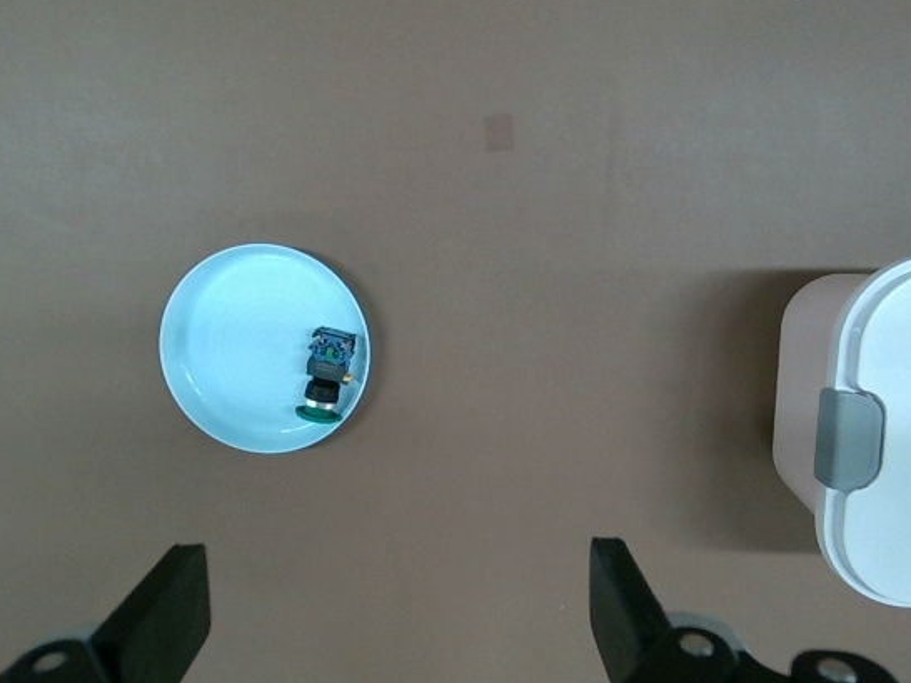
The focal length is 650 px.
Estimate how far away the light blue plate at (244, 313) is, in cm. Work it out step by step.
Real size ~ 18.2 cm
Edges: (264, 244), (264, 451)
Size in pixels = 451 - 244 = 207 px
Distance from the camera = focal length * real size / size in pixels = 650 * 18.2 / 207 = 57.1 cm
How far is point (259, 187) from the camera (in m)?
0.56
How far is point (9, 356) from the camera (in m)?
0.59
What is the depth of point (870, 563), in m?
0.42
